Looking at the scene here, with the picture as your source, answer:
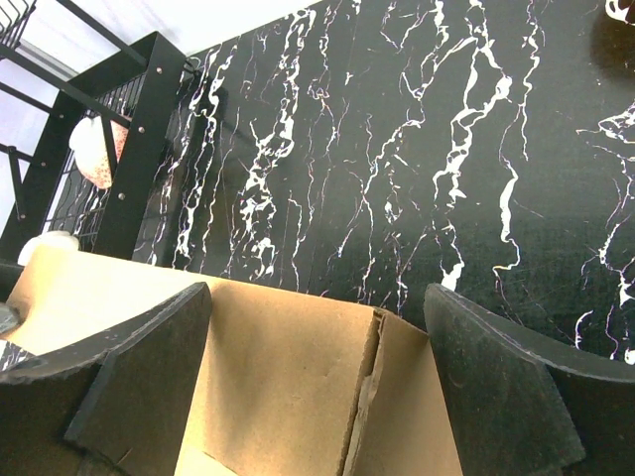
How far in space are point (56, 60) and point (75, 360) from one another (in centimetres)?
85.8

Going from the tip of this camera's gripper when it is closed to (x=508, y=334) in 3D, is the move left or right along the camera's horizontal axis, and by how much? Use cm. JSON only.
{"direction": "right", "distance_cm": 4.7}

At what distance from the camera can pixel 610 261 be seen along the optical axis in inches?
9.25

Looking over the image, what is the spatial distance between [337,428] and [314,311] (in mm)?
36

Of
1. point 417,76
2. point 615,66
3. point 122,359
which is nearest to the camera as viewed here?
point 122,359

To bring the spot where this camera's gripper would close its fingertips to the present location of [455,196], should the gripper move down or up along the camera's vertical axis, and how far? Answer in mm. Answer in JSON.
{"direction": "up", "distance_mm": 55}

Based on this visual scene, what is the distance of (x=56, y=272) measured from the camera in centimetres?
23.4

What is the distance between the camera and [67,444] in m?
0.066

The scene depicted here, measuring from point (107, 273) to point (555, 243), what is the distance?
0.272 m

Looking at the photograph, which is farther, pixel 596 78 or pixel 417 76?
pixel 417 76

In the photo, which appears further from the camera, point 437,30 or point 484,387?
point 437,30

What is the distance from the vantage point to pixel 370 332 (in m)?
0.116

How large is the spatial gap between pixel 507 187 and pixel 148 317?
261 millimetres

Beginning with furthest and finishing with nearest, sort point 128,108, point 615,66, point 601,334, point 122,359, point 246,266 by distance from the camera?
1. point 128,108
2. point 246,266
3. point 615,66
4. point 601,334
5. point 122,359

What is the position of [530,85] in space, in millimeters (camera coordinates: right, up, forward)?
(162, 121, 297)

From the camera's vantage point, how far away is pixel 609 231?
0.240 meters

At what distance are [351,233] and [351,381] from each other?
0.775 feet

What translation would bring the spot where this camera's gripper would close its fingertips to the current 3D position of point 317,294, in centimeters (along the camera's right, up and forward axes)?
(-0.1, -2.6, 19.2)

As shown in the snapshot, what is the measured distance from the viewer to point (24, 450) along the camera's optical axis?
59 millimetres

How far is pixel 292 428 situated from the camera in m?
0.118

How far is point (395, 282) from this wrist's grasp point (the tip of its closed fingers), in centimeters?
16.9

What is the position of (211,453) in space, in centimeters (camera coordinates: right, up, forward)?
(-3.7, -7.2, 13.1)

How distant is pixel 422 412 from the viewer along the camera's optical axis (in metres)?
0.140

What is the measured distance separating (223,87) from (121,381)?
51.3cm

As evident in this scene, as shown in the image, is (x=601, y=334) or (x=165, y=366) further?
(x=601, y=334)

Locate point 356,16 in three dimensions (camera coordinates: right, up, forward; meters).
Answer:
(0.039, 0.252, 0.429)

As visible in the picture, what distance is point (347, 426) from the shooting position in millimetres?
109
